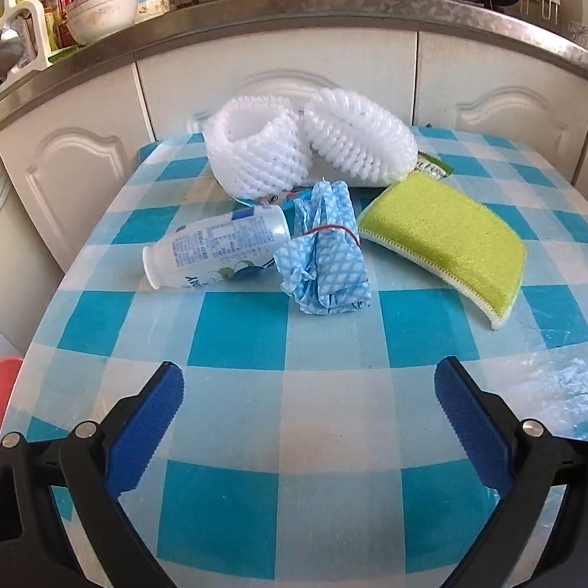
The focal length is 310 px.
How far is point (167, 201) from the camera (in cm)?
28.6
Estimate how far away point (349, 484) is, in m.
0.118
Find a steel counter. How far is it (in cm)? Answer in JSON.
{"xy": [313, 15], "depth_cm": 29.1}
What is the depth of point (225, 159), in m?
0.203
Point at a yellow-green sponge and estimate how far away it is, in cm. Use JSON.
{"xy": [450, 243], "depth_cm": 19.2}
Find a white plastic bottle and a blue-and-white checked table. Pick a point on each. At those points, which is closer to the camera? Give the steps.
White plastic bottle: pixel (217, 249), depth ≈ 18.0 cm
Blue-and-white checked table: pixel (313, 442), depth ≈ 13.4 cm
Depths: 13.4 < 18.0
Closer to the camera: blue-and-white checked table
